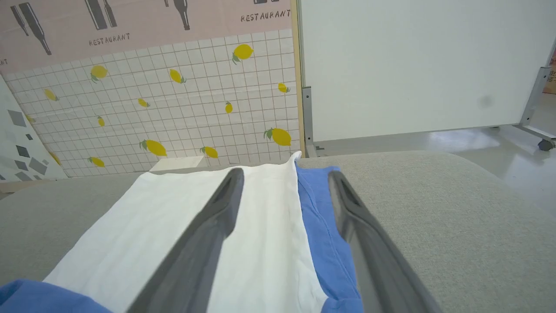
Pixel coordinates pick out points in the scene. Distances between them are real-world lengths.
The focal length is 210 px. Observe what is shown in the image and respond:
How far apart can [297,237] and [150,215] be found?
0.787 feet

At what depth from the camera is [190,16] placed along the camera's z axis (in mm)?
734

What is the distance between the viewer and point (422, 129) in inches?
42.43

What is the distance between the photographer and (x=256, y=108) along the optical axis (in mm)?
889

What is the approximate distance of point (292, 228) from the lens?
0.818 ft

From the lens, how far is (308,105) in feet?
3.365

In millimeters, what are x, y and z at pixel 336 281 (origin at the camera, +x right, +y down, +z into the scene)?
(55, 118, 198)

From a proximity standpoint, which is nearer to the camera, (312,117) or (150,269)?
(150,269)

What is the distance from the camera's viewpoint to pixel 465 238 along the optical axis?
23.9 centimetres

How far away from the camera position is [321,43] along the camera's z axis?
35.90 inches

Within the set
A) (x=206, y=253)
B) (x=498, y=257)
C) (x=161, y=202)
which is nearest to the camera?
(x=206, y=253)

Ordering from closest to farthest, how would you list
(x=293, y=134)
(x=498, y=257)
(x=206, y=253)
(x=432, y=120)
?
(x=206, y=253) → (x=498, y=257) → (x=293, y=134) → (x=432, y=120)

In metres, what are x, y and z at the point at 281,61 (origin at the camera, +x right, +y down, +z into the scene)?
(0.016, -0.354, 0.798)

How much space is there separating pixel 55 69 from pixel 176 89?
1.688 feet

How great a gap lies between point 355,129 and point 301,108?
1.216ft

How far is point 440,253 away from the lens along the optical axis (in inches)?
8.83

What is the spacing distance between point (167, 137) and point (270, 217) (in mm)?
859

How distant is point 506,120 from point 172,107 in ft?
5.325

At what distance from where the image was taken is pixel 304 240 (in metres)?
0.219

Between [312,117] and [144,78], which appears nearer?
[144,78]

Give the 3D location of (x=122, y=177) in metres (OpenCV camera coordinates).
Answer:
(-0.347, 0.049, 0.471)

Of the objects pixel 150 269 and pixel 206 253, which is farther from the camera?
pixel 150 269

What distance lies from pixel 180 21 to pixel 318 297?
905mm
